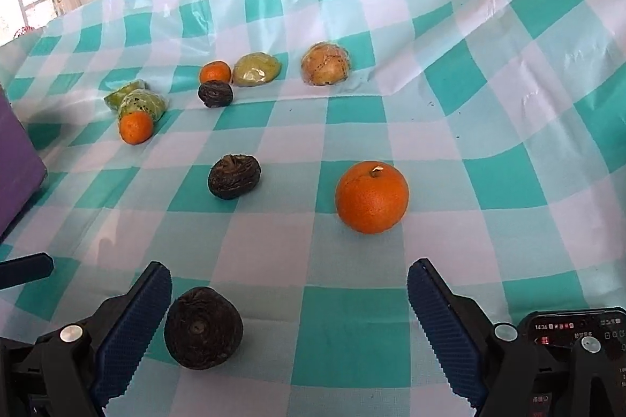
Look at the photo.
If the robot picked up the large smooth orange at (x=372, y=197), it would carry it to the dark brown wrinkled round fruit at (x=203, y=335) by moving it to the left in the frame.
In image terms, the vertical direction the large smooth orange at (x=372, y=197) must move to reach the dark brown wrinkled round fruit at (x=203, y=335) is down.
